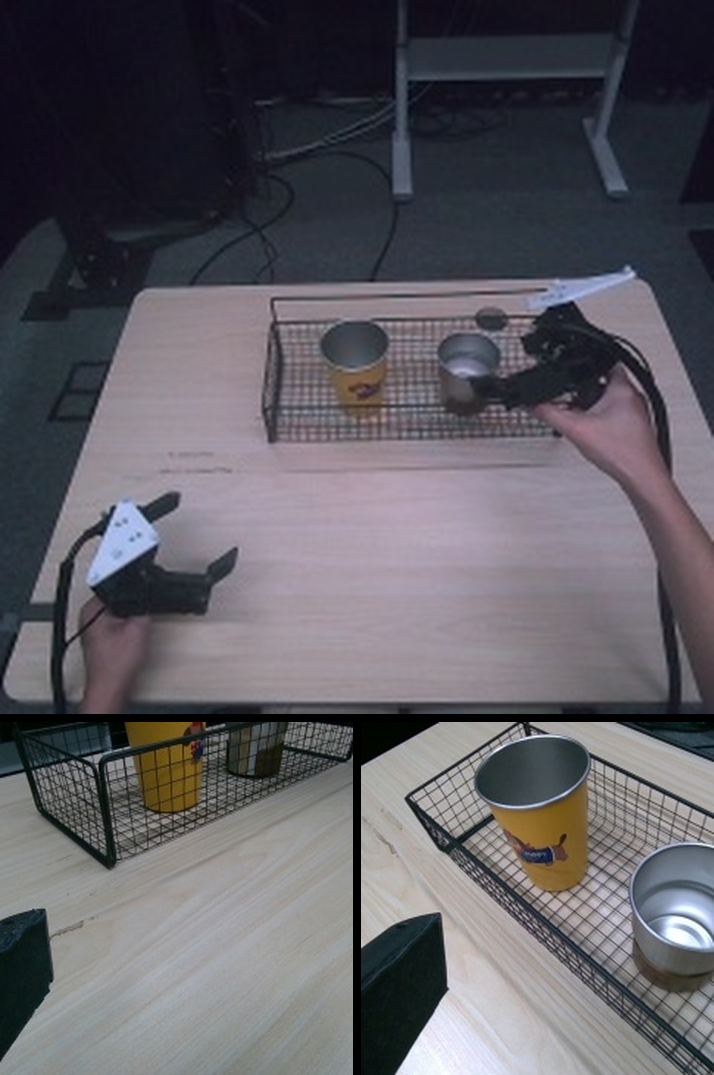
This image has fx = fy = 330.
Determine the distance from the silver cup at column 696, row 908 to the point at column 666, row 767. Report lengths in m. 0.212 m
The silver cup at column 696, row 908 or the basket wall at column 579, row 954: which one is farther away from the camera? the silver cup
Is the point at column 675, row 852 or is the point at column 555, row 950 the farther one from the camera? the point at column 555, row 950
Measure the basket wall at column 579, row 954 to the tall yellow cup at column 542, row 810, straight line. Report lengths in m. 0.096 m
